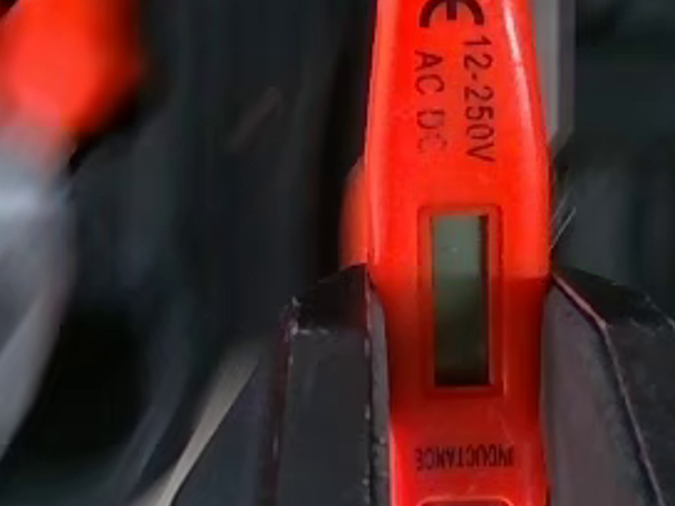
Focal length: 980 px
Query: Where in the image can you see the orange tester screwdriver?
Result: x=447, y=122
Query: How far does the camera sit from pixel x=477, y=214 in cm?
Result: As far as I can tell, pixel x=477, y=214 is 9.0 cm from the camera.
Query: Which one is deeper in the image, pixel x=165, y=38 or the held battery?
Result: The camera can't see the held battery from here.
